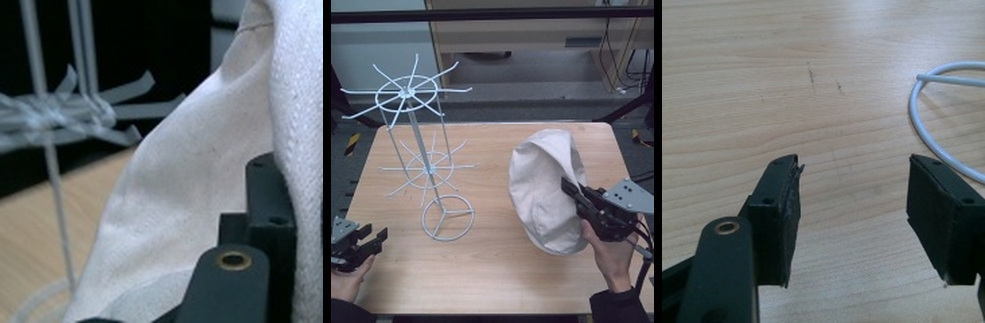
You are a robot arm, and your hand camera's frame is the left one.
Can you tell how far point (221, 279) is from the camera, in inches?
Around 2.6in.
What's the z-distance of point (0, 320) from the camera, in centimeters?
45.2cm, roughly.
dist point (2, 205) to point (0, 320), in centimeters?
My estimate is 22.4cm.
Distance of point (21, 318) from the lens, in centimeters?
Point (21, 318) sits about 45.0cm away.
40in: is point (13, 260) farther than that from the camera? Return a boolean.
false
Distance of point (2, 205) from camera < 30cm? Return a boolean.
false
